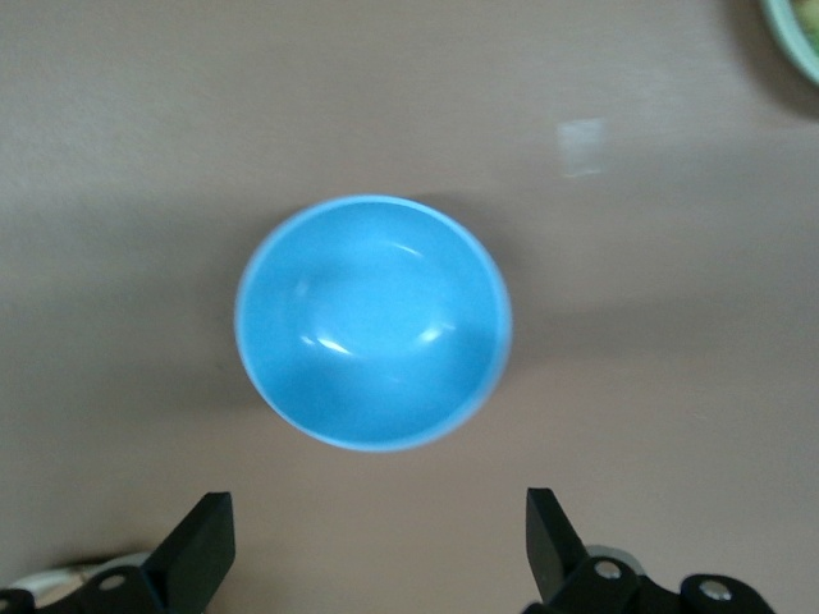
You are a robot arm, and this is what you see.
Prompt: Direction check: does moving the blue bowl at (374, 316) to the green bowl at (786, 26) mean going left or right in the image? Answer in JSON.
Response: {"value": "right"}

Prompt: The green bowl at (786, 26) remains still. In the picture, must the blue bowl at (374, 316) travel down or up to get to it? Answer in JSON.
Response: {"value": "up"}

